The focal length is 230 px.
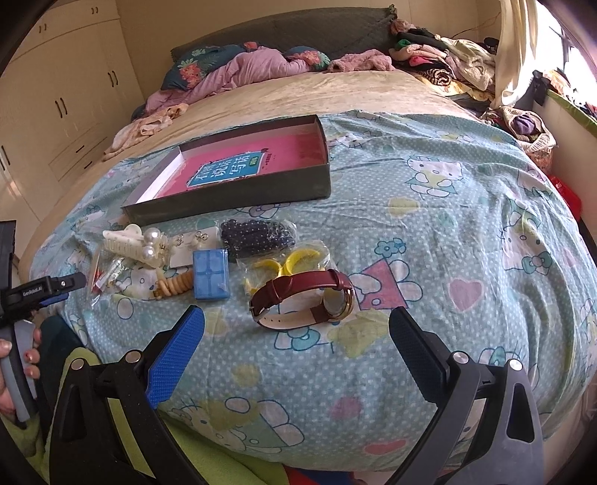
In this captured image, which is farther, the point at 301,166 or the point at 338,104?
the point at 338,104

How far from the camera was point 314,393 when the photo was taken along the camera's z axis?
0.136 m

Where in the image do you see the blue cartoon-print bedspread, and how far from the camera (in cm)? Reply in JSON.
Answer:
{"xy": [429, 231], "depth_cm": 19.6}

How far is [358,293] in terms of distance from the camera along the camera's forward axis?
177mm

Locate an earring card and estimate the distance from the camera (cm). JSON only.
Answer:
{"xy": [192, 243], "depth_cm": 22.9}

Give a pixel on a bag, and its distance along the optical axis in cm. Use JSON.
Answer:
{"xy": [287, 261], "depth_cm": 20.5}

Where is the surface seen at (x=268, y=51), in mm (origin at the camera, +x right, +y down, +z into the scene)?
(-193, -1316, 1134)

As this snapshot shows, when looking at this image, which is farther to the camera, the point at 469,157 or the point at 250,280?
the point at 469,157

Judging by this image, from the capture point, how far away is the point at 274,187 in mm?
245

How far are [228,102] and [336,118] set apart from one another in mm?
728

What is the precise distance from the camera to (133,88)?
1759 millimetres

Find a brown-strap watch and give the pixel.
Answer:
[304,298]

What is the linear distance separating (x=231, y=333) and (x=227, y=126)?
558 mm

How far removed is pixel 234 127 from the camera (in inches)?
19.78

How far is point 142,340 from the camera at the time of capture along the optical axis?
17.8 cm

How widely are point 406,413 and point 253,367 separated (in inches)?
4.64

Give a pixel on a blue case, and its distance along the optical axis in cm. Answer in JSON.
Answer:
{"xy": [211, 274], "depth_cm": 18.3}

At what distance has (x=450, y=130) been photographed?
0.362m

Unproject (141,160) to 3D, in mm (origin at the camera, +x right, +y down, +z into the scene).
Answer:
(-467, -255, 539)

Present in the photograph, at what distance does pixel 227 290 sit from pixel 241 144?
33.6 cm

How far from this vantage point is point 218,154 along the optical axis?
15.96 inches

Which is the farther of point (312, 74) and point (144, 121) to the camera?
point (312, 74)
